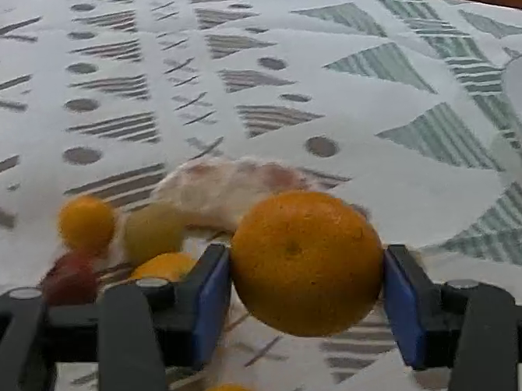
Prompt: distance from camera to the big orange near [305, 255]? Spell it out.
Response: Five inches

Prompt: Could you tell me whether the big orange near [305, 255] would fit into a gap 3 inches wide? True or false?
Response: True

